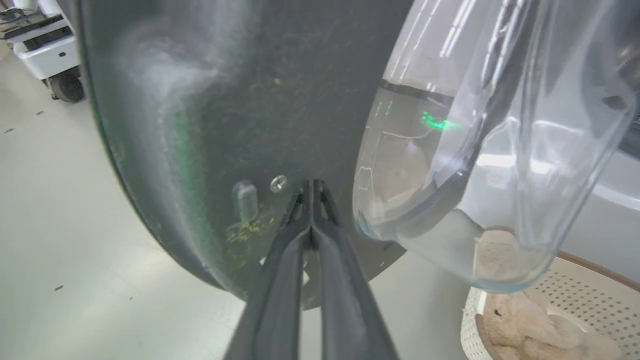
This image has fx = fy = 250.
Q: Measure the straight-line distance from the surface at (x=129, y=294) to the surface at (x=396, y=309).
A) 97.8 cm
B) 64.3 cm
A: B
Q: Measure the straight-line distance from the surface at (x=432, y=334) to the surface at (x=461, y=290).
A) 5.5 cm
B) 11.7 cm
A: B
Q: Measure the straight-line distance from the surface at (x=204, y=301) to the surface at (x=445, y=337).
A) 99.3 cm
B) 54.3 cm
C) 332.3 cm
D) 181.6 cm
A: B
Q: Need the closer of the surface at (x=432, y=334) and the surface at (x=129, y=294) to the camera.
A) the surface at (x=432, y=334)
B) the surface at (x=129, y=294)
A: A
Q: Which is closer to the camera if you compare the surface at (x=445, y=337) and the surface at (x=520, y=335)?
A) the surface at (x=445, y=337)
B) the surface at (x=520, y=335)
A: B
